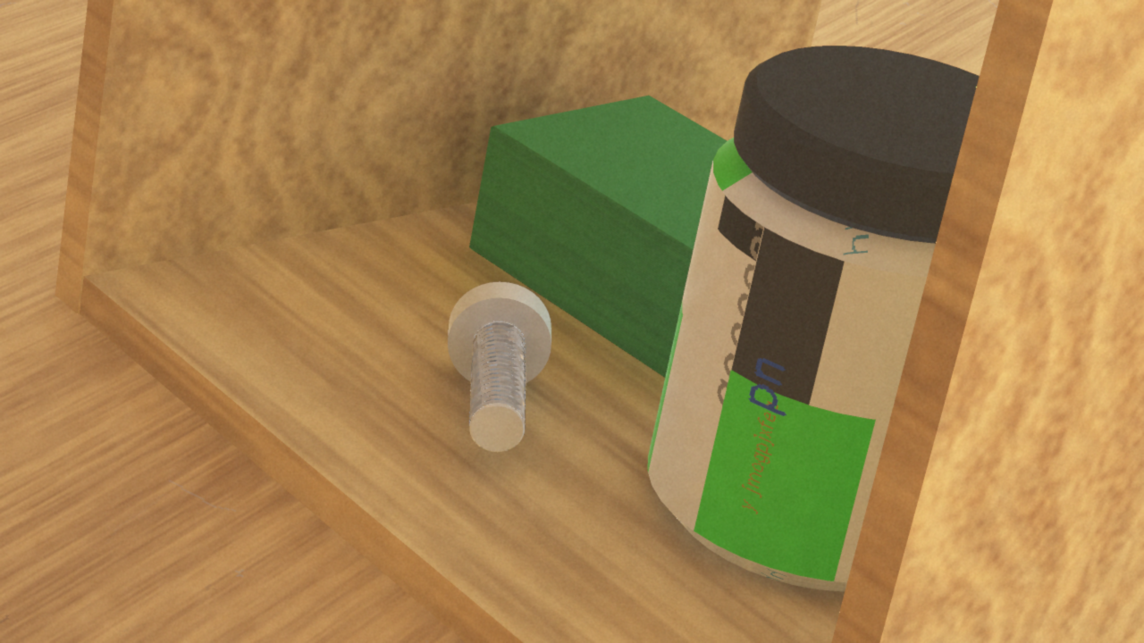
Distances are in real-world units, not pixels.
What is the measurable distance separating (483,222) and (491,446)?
105 mm

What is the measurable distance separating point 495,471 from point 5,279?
134 mm

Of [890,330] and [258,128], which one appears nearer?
[890,330]

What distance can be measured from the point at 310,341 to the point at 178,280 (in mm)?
37

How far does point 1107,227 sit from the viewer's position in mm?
477

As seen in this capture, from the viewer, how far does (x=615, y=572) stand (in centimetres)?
59.4

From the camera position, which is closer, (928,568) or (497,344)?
(928,568)

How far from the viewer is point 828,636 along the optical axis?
1.927 ft

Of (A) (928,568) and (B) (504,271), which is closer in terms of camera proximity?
(A) (928,568)

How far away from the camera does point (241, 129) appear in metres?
0.68

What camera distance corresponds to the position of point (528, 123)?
70.4 cm

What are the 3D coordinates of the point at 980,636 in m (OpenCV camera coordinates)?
(0.071, 0.055, 0.511)

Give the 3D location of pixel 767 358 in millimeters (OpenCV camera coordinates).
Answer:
(38, 7, 579)

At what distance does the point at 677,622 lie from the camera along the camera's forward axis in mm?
582

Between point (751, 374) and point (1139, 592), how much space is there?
0.09 m

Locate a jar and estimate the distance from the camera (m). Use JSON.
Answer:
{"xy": [805, 304], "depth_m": 0.570}

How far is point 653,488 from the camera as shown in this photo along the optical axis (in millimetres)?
627

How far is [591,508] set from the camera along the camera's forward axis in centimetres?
61.5
